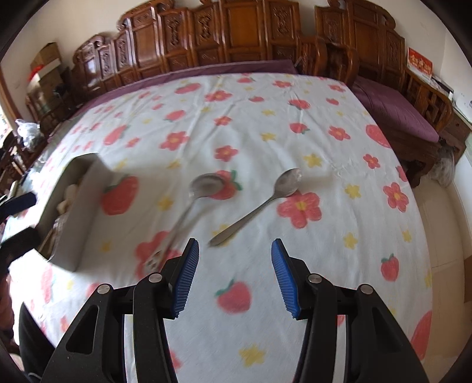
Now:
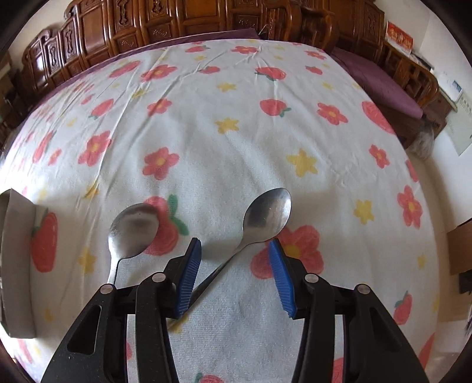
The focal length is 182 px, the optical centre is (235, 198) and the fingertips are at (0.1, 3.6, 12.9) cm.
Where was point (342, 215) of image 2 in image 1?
[336, 190]
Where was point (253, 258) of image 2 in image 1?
[278, 205]
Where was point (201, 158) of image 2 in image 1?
[251, 153]
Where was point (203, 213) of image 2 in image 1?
[252, 180]
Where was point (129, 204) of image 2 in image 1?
[204, 173]
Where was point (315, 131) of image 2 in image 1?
[324, 143]
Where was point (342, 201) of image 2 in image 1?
[337, 183]
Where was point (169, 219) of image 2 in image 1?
[231, 181]
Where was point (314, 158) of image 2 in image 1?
[321, 159]
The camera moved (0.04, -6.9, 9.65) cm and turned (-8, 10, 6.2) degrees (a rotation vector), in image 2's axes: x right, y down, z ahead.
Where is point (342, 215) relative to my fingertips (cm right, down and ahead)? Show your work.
Match in image 1: (336, 190)
Lens distortion: too large to triangulate
Depth ≈ 13.7 cm
Right of the camera ≈ 9.3 cm
Down from the camera ≈ 1.4 cm
Offset = (right, down, depth) - fingertips = (9.3, 1.4, 13.7) - (0.1, 3.6, 12.9) = (9.2, -2.2, 0.8) cm
Is that point where the fingertips would close? no
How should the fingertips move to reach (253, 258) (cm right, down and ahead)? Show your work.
Match in image 1: (278, 205)
Lens distortion: small
With the camera's turn undone = (278, 205) rotated by (8, -10, -6.2) degrees = (245, 177)
Disparity in y = 177 - 258 = -81 px
Pixels from centre = 177 - 198 = -21 px
Depth = (focal length × move down - pixels from centre × move ahead) / disparity = (182 × (-6.9) - (-21) × 9.65) / (-81) = (-1255.8 - (-202.65)) / (-81) = -1053.15 / (-81) = 13.0 cm
Right of the camera = (x - centre x) × depth / focal length = (253 - 235) × 13.0 / 182 = 1.3 cm
Down from the camera = (y - centre y) × depth / focal length = (258 - 198) × 13.0 / 182 = 4.3 cm
Offset = (right, down, depth) - fingertips = (1.3, 4.3, 13.0) - (0.1, 3.6, 12.9) = (1.2, 0.7, 0.1) cm
Is that point where the fingertips would close? yes
